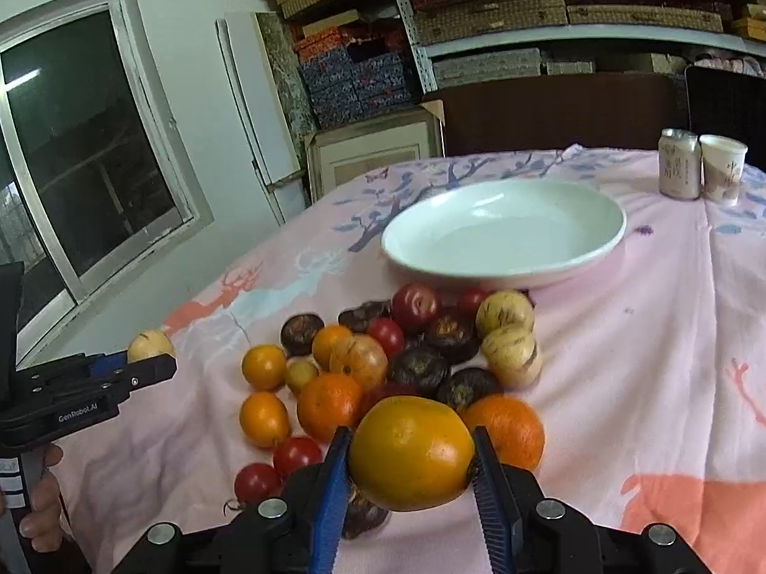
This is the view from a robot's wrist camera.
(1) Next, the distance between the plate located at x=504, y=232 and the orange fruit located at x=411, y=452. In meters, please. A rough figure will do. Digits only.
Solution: 0.36
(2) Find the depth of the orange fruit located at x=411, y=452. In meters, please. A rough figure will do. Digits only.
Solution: 0.10
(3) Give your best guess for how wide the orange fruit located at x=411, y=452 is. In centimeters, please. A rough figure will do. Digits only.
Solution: 4
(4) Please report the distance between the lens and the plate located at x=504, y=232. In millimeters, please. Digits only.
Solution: 407
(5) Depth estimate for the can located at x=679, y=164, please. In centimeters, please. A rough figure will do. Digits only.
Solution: 37
